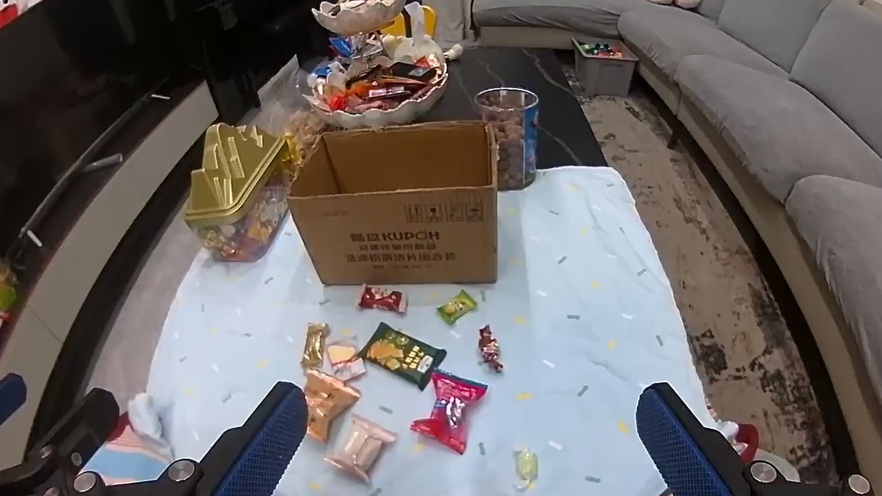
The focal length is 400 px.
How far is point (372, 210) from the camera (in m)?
0.416
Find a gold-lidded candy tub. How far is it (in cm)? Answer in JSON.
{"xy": [236, 212], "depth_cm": 49.5}
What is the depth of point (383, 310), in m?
0.486
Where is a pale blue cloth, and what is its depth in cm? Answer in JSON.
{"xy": [581, 309], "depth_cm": 46.9}
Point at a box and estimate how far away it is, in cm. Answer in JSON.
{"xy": [392, 206], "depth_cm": 41.1}
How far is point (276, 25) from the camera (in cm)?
170.6
